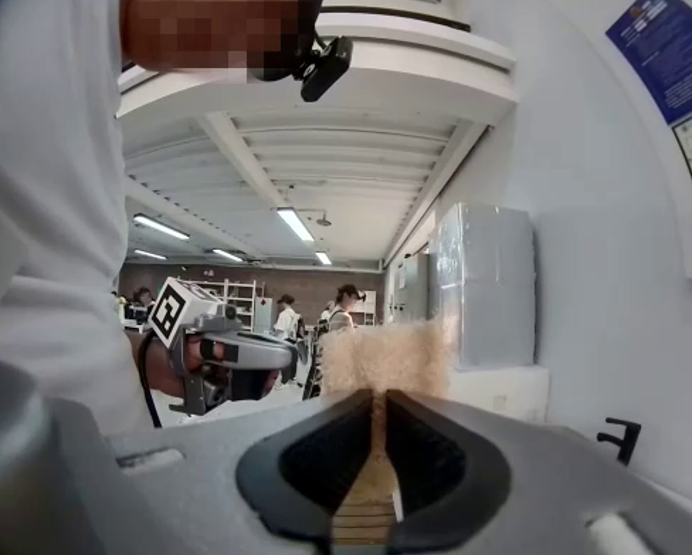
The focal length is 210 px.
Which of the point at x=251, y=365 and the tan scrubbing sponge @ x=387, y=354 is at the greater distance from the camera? The point at x=251, y=365.
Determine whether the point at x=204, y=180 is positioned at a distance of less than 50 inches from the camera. Nope.
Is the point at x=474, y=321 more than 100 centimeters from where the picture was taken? Nope.
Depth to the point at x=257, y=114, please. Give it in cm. 148.3 centimeters.
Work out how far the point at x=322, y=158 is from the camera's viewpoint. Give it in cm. 206.5 centimeters.
